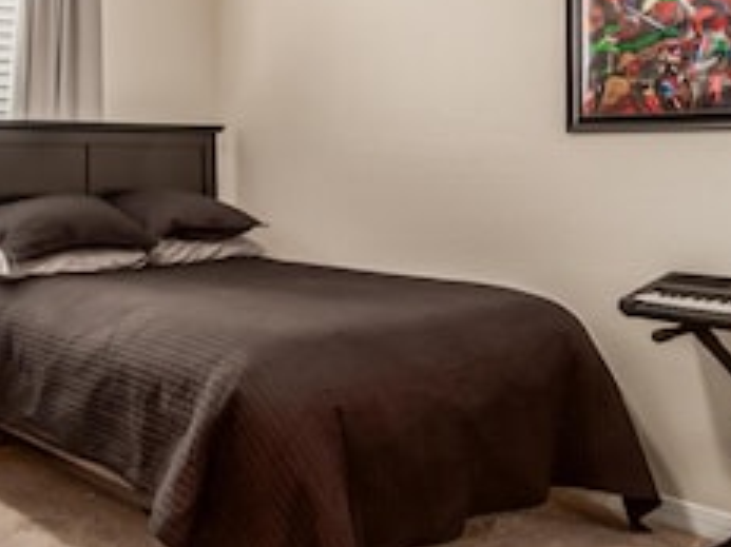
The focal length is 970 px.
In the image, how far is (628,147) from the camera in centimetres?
332

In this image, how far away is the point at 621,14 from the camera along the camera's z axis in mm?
3276

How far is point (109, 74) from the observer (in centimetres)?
424

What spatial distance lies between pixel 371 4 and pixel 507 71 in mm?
720

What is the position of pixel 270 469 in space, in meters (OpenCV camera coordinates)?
(-0.23, 0.43, 2.27)

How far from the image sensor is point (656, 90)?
10.6ft

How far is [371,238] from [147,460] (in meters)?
1.79

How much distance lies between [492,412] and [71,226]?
165 centimetres

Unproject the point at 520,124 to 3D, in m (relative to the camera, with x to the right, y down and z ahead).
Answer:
(0.53, -0.54, 3.58)

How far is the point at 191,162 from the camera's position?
448cm

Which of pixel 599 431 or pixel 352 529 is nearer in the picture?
pixel 352 529

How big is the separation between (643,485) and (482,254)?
95 centimetres

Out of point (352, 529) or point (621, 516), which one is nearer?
point (352, 529)

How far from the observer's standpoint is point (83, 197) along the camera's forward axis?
3.72 metres

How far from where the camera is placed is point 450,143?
12.4 ft

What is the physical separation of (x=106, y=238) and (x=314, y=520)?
1.69 metres

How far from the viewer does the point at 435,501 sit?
2624 millimetres

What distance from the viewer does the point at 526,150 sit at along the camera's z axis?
3.57 meters

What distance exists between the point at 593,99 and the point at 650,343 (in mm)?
793

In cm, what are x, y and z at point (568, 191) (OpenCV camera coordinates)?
(66, -30, 347)
